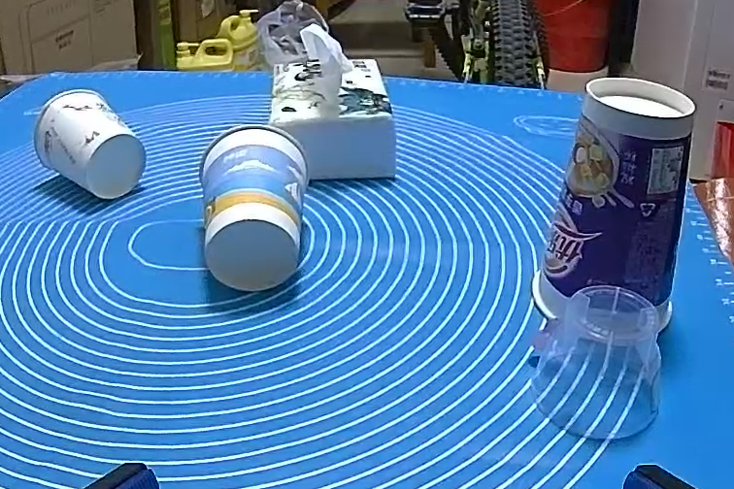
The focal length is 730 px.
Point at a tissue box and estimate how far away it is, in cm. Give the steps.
Pixel: (347, 132)
Opposite edges: (270, 121), (393, 119)
Apparent span = √((393 − 270)² + (121 − 119)²) = 123 px
Actual span ≈ 8.5 cm
Distance = focal length × actual span / apparent span = 730 × 8.5 / 123 = 50.4 cm
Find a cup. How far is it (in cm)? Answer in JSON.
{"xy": [83, 141], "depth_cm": 45.9}
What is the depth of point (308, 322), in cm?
37.7
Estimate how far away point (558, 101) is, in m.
0.667
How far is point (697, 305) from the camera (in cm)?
39.9
